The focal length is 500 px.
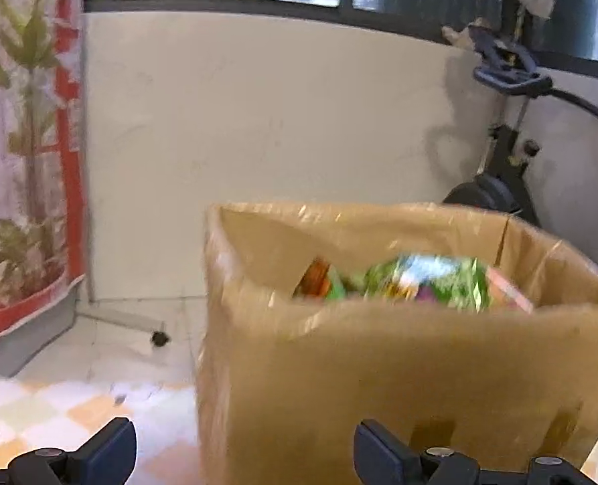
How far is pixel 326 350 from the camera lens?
23.4 centimetres

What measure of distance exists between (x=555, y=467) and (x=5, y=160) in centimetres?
118.1

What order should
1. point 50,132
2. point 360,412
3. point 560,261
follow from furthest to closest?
point 50,132, point 560,261, point 360,412

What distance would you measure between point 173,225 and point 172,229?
0.64 inches

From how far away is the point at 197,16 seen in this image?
142.9 cm

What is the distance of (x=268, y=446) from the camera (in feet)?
0.82

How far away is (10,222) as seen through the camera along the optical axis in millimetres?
1035

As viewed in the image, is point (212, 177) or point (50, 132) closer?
point (50, 132)

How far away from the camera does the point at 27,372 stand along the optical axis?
117.2 centimetres

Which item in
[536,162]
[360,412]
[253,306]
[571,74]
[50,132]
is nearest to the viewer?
[253,306]

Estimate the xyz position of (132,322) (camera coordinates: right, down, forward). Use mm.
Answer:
(-521, 244, 1493)

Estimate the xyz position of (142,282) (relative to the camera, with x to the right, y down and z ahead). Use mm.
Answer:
(-540, 133, 1675)

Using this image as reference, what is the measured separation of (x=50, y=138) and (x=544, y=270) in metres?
1.16

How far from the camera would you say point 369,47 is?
1602 mm

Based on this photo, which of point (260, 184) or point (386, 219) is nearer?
point (386, 219)

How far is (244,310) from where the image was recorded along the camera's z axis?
0.23 m

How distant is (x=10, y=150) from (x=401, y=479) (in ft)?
3.83

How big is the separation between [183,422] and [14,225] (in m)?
0.85

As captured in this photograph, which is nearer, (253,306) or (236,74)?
(253,306)

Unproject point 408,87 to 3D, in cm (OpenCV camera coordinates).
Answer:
(38.8, -55.1, 168.1)

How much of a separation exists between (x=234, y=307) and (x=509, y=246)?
319 millimetres

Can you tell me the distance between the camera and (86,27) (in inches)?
52.72

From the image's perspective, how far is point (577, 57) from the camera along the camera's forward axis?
1.52 metres
